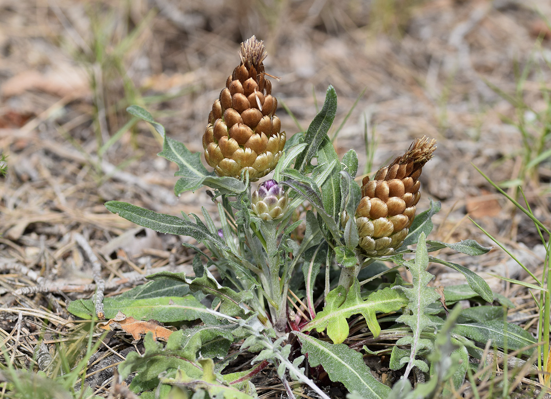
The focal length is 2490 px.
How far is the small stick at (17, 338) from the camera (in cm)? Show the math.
Endpoints: (21, 312), (11, 364)
Physical size ≈ 2.0 cm
Size in pixels = √((21 - 11)² + (364 - 312)²) = 53 px
Distance = focal length · physical size / size in pixels = 2490 · 2.0 / 53 = 94.0 cm
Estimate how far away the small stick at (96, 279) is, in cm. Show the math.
Endpoints: (80, 234), (105, 319)
Physical size ≈ 3.5 cm
Size in pixels = √((105 - 80)² + (319 - 234)²) = 89 px
Distance = focal length · physical size / size in pixels = 2490 · 3.5 / 89 = 97.9 cm
